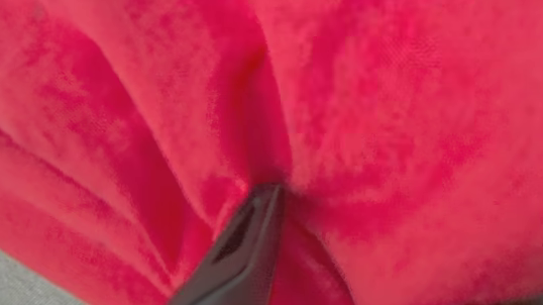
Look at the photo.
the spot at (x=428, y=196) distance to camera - 0.083 m
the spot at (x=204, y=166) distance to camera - 0.113 m
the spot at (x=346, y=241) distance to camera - 0.097 m
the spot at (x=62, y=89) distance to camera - 0.135 m
